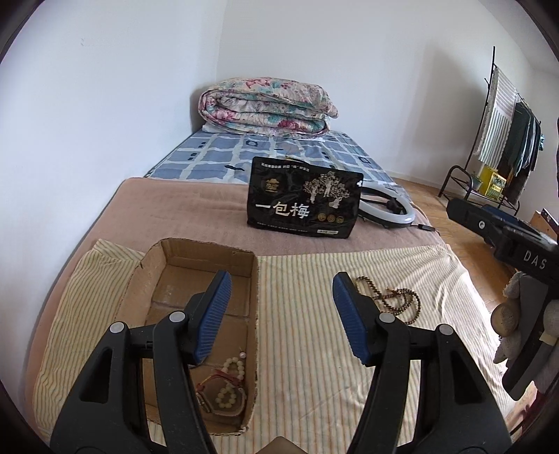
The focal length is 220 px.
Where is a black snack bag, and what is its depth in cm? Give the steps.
Position in the image: (297, 197)
Edges: (248, 190), (358, 206)
Apparent size = √((358 − 248)² + (206 − 190)²) = 111 px
Actual size ≈ 23.2 cm
Depth = focal length × actual size ÷ apparent size = 220 × 23.2 ÷ 111 = 46.0 cm
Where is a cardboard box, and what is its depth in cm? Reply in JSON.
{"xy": [177, 268], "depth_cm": 33.2}
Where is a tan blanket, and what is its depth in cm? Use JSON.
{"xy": [148, 210], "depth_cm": 45.2}
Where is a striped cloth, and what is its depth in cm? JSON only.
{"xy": [103, 270], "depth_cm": 28.8}
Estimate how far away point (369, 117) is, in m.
1.484
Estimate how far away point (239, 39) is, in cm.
109.3
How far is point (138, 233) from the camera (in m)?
0.389
